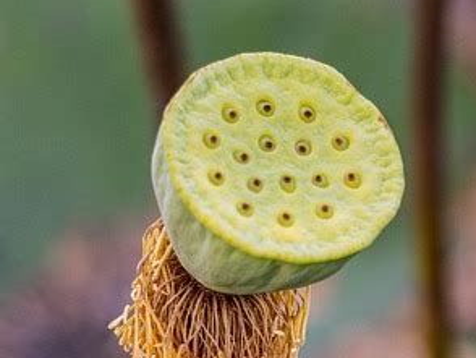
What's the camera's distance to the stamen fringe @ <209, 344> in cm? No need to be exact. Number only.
72
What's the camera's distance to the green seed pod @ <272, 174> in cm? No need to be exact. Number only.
68
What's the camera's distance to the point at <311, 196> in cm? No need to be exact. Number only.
68
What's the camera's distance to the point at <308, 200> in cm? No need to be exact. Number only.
68
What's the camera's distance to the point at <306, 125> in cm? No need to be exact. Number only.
69
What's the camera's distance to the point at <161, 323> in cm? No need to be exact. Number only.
72
